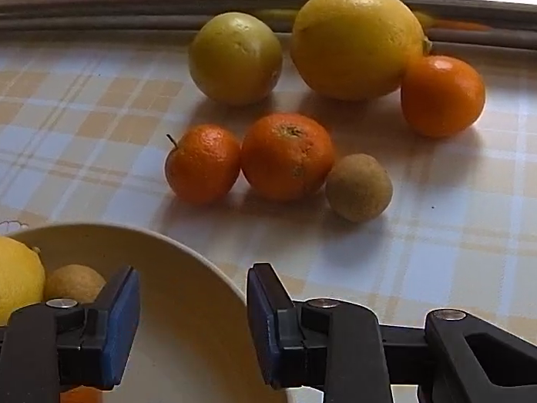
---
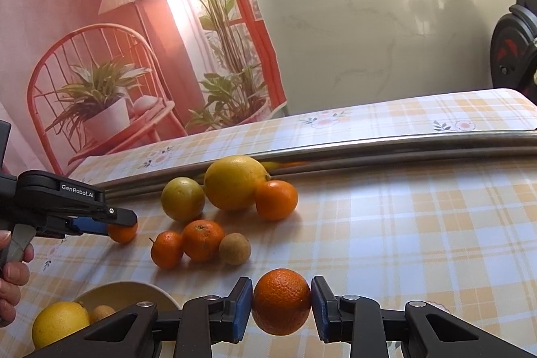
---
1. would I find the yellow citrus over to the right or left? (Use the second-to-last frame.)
right
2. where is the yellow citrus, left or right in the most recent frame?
left
